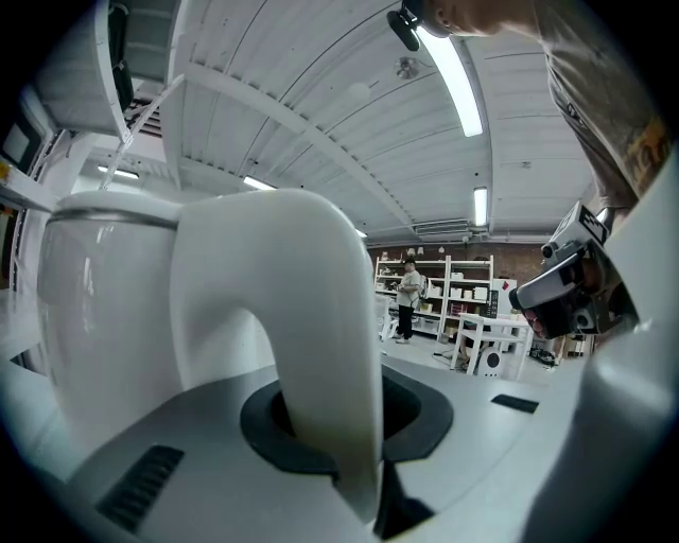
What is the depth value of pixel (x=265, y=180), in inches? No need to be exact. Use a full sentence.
Pixel (x=265, y=180) appears at a camera distance of 118 in.
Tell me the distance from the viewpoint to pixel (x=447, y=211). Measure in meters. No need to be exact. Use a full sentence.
The estimated depth of pixel (x=447, y=211) from the camera is 3.09 m.
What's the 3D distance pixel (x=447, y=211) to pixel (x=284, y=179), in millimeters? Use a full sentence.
From pixel (x=447, y=211) to pixel (x=284, y=179) it is 3587 mm.
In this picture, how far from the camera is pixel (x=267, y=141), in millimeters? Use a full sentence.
Pixel (x=267, y=141) is at a depth of 1950 mm.
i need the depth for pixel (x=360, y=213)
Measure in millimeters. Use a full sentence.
The estimated depth of pixel (x=360, y=213) from the camera is 4041 mm.
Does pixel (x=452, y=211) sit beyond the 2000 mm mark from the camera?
Yep.
